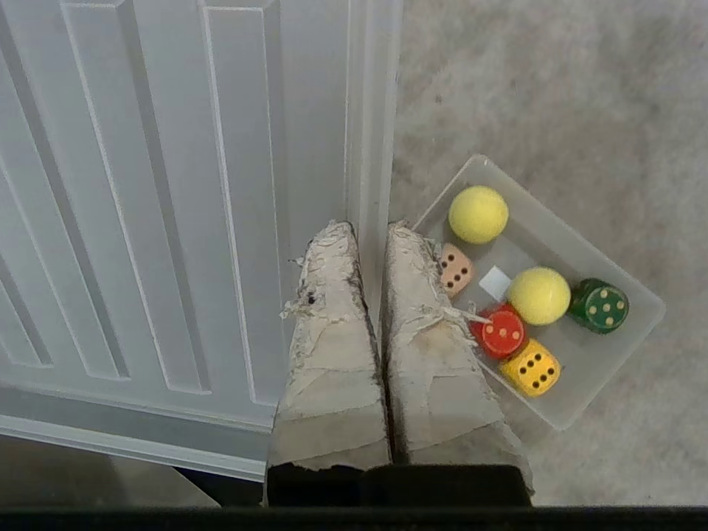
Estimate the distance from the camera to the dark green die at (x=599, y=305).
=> roughly 20.8 in
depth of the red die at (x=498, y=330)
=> roughly 20.7 in
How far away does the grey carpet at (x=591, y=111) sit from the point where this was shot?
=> roughly 23.1 in
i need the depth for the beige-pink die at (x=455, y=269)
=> roughly 20.7 in
